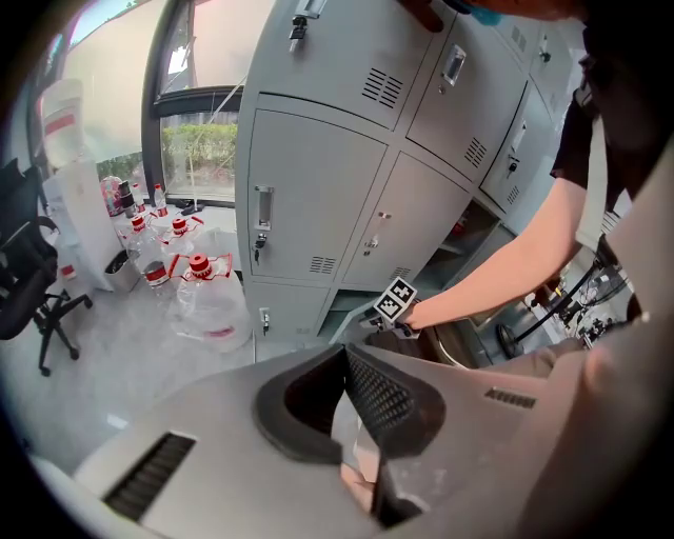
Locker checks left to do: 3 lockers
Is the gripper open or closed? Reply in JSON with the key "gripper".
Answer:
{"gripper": "closed"}
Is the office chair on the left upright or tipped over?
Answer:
The office chair is upright.
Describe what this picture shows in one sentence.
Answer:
A fisheye view over a gripper shows a person reaching toward a low compartment in a bank of grey metal lockers, with large clear water bottles, an office chair and a window to the left.
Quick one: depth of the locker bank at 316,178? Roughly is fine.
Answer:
Approx. 12 inches.
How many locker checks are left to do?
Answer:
3 lockers
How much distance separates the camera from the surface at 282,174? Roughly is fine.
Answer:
Approx. 11 inches.
